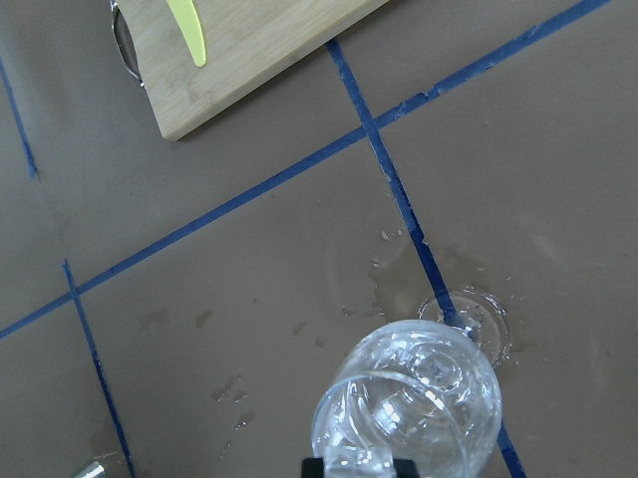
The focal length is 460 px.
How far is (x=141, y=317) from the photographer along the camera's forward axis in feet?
1.633

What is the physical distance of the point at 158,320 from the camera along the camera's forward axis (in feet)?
1.599

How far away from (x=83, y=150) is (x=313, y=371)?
36.0cm

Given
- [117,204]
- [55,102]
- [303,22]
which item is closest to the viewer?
[303,22]

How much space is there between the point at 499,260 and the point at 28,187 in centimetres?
54.9

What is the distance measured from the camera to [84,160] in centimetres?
52.4

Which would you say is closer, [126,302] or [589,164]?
[589,164]

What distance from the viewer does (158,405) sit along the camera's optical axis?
49.3 cm

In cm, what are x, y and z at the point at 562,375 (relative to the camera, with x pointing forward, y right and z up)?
(32.8, 17.3, -9.9)

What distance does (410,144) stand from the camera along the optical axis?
0.366 metres

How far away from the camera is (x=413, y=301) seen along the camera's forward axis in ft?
1.216

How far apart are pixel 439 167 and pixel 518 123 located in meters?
0.063

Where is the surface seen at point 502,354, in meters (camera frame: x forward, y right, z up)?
(0.344, 0.136, -0.087)

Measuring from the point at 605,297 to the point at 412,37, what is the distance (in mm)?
238

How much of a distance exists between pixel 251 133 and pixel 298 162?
0.057m

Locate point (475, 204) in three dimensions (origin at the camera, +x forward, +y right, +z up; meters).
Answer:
(0.347, 0.117, 0.025)

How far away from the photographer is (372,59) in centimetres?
37.6

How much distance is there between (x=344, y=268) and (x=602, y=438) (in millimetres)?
222

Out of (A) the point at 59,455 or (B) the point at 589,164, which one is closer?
(B) the point at 589,164

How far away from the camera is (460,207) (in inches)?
13.87

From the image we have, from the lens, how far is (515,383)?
0.341 meters

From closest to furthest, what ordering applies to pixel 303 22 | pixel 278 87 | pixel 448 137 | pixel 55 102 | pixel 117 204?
1. pixel 448 137
2. pixel 303 22
3. pixel 278 87
4. pixel 117 204
5. pixel 55 102

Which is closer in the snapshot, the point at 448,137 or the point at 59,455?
the point at 448,137
